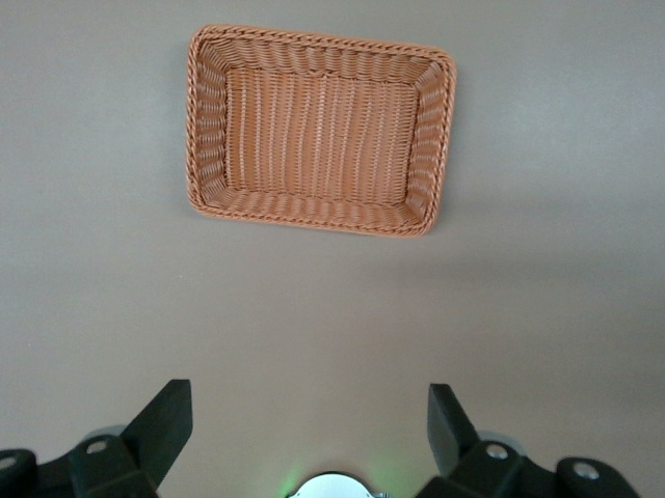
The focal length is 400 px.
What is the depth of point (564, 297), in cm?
63.4
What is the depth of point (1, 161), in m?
0.60
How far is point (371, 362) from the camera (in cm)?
66.4
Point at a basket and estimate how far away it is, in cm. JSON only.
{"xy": [317, 130], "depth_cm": 58.3}
